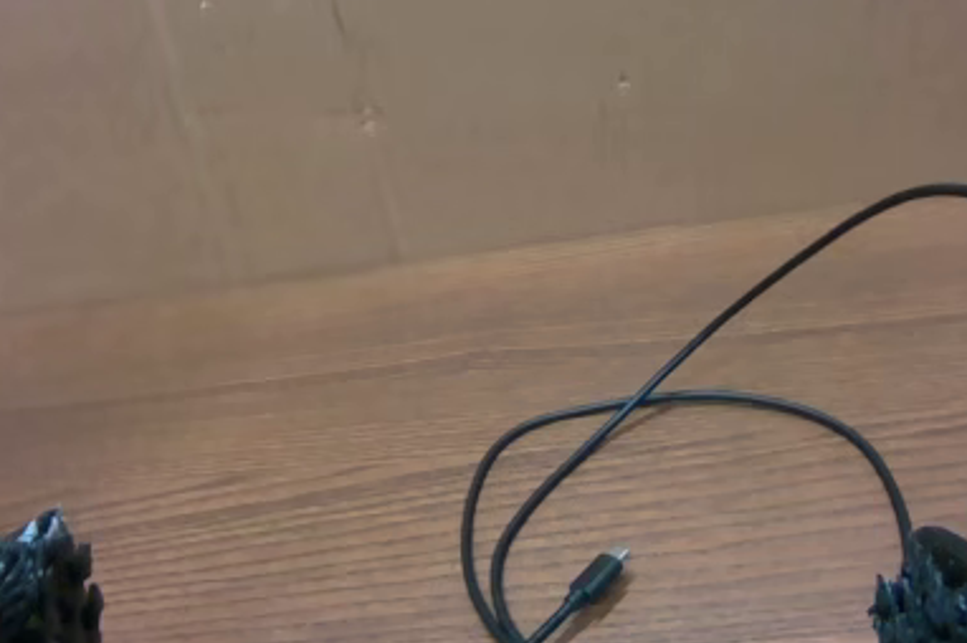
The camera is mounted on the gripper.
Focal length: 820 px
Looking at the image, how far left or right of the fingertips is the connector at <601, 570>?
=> right: 3.8 centimetres
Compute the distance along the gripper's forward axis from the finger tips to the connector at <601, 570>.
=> 16.9 centimetres
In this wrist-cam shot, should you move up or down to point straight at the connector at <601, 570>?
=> down
